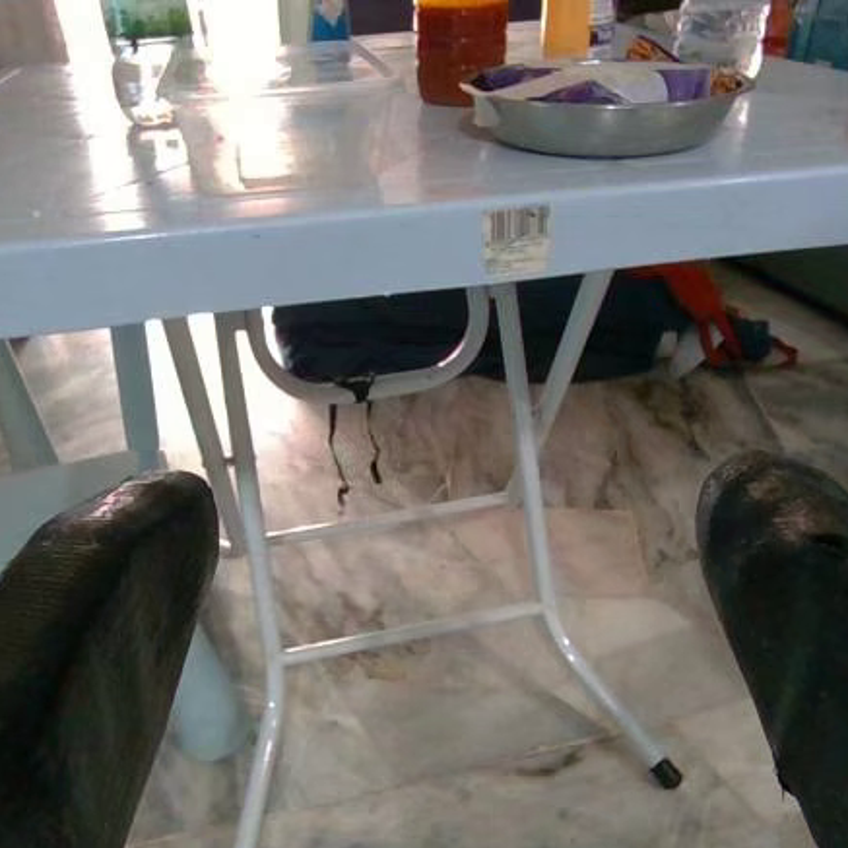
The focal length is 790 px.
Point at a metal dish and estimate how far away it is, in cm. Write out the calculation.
Pixel: (590, 130)
Edges: (494, 132), (726, 113)
Span in the image = sqrt((726 - 494)^2 + (132 - 113)^2) = 233 px
True span ≈ 12.5 cm
Distance from the camera = focal length * true span / span in the image = 790 * 12.5 / 233 = 42.4 cm
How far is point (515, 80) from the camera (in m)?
0.478
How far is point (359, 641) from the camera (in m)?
0.928
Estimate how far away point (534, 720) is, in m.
0.997
